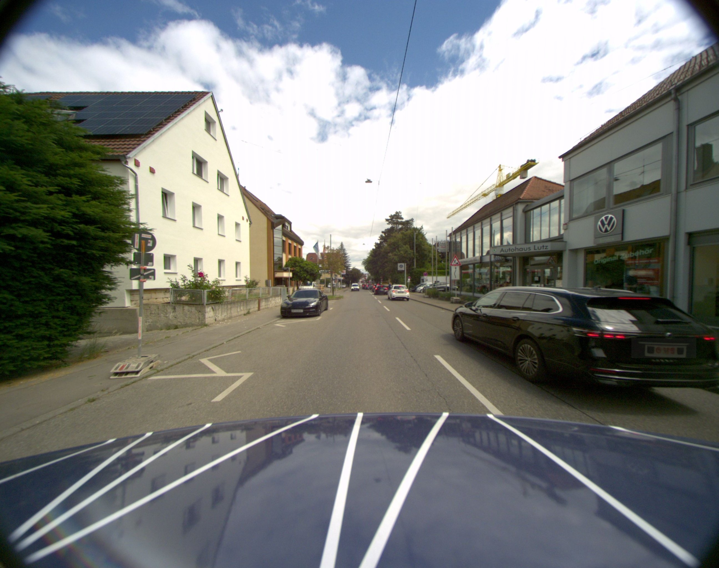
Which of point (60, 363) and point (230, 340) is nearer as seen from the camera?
point (60, 363)

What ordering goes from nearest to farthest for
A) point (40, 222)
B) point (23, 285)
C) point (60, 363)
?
point (40, 222)
point (23, 285)
point (60, 363)

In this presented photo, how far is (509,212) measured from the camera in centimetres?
1678

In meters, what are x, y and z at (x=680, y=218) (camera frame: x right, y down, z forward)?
(9.86, -2.11, 7.79)

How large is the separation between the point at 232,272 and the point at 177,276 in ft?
16.4

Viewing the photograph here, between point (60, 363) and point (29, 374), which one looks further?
point (60, 363)

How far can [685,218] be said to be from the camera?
7.70 metres

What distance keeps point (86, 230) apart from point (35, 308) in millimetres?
1492

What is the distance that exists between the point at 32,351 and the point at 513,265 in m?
19.7

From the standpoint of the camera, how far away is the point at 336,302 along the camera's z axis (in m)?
23.4

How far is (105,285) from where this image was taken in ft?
17.7

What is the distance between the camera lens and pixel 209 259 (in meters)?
14.2

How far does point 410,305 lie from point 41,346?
14.8m

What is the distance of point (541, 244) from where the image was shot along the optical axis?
489 inches

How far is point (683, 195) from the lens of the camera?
304 inches

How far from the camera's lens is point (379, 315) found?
11696 millimetres

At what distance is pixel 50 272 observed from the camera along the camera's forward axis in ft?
13.8

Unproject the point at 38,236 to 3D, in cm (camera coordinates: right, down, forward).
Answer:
(-488, -76, 382)

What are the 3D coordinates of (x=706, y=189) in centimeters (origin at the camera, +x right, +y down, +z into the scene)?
(989, -279, 724)

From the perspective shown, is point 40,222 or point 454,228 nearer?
point 40,222

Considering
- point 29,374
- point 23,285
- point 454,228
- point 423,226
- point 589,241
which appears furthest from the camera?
point 423,226

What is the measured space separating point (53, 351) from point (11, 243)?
83.5 inches

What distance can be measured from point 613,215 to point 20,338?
16716 millimetres
